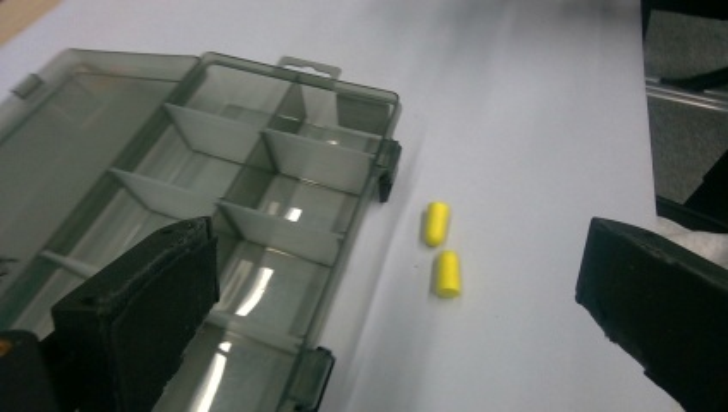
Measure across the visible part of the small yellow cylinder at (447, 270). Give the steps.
Real size: about 2.5 cm
Edge pixels: (447, 251), (447, 297)
Size in pixels = 297 - 251 = 46 px
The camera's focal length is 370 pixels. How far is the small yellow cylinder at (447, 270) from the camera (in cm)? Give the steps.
Distance from the camera = focal length * real size / size in pixels = 370 * 2.5 / 46 = 20.1 cm
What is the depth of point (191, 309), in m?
0.08
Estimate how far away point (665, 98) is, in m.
1.14
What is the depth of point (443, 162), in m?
0.25
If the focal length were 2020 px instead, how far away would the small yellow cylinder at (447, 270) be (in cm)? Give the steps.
Distance from the camera = focal length * real size / size in pixels = 2020 * 2.5 / 46 = 109.8 cm
